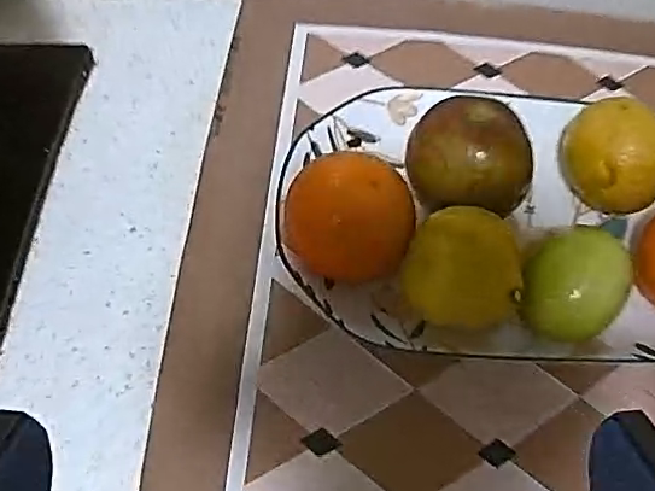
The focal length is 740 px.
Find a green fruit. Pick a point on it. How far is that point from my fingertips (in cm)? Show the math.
Where the fingertips would meet: at (318, 400), depth ≈ 13.1 cm
Green fruit: at (583, 268), depth ≈ 31.4 cm
Ahead = object depth − fingertip depth = 31.4 − 13.1 = 18.3 cm
Right of the fingertips ≈ 11.7 cm
Down from the fingertips ≈ -0.8 cm
Total distance = √(ahead² + right² + down²) = √(18.3² + 11.7² + (-0.8)²) = 21.7 cm
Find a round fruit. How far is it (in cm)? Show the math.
Location: (348, 220)
Opposite edges: (280, 217), (415, 217)
Span in the image = 415 − 280 = 135 px
Real span ≈ 6.2 cm
Depth = focal length × real span / span in the image = 740 × 6.2 / 135 = 34.0 cm
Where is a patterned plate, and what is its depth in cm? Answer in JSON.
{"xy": [374, 122], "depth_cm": 40.8}
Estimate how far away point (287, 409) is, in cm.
34.3
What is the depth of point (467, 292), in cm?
31.2
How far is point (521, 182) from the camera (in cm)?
35.2
